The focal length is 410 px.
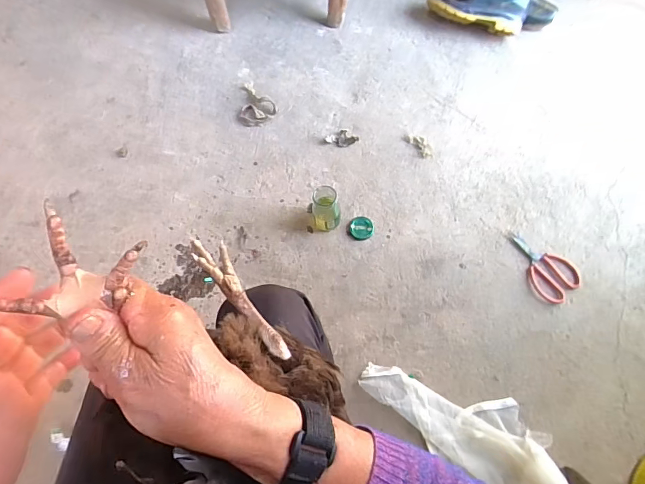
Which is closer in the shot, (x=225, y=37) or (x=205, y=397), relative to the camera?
(x=205, y=397)

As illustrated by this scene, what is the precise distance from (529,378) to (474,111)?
2.090 ft

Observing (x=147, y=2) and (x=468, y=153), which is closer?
(x=468, y=153)

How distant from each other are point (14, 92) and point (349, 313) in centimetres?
103.3

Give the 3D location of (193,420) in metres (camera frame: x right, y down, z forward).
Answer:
(-0.066, 0.092, 0.210)

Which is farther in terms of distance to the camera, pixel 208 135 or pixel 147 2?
pixel 147 2

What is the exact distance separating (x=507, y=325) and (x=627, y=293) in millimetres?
266

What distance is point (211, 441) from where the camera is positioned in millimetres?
213

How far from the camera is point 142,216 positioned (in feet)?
3.119

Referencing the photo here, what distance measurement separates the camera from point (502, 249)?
914 mm

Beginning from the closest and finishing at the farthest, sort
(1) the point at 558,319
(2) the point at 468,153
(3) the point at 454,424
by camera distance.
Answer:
1. (3) the point at 454,424
2. (1) the point at 558,319
3. (2) the point at 468,153

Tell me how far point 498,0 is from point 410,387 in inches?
37.48

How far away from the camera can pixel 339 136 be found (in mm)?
1004

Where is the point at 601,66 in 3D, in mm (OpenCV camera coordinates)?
(754, -475, 1103)

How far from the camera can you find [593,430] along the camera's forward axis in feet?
2.612

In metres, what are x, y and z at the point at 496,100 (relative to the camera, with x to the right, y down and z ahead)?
(0.437, -0.356, 1.026)

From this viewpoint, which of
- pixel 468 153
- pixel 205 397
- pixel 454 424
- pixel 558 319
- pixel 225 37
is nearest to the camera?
pixel 205 397

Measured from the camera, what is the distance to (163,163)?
3.284 feet

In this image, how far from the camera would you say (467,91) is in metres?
1.044

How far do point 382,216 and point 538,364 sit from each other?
449mm

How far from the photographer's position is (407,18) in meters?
1.112

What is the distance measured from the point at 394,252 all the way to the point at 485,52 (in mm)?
612

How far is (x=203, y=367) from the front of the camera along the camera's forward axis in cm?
22.1
